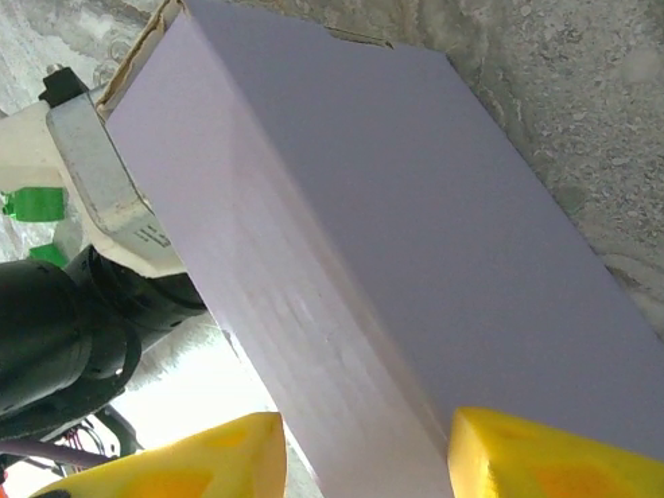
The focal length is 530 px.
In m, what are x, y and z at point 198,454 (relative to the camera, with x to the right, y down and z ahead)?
(-0.019, 0.029, 0.076)

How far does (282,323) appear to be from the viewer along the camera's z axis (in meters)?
0.110

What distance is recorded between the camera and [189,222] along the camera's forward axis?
12.1cm

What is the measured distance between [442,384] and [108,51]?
34.2cm

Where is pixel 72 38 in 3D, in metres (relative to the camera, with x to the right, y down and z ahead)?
(-0.181, -0.148, 0.373)

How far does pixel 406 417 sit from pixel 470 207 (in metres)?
0.073

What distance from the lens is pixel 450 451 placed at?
95mm

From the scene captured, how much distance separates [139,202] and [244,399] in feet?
0.788

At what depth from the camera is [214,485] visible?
69 millimetres

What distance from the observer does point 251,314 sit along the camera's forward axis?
114 mm

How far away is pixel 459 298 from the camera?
4.76 inches

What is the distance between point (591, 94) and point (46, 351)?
0.742 feet

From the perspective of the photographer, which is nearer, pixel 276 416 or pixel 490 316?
pixel 276 416

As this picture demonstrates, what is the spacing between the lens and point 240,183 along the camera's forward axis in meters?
0.111

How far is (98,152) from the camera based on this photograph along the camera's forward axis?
0.478 ft

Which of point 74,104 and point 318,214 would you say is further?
point 74,104

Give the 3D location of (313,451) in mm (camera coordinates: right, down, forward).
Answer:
(-4, 42, 111)

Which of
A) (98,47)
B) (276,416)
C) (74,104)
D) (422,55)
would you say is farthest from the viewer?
(98,47)

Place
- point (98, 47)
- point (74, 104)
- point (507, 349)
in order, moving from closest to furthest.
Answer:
point (507, 349) → point (74, 104) → point (98, 47)

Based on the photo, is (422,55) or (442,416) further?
(422,55)

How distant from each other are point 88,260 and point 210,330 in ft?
0.464

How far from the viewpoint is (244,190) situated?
111mm

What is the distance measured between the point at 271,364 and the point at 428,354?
34mm
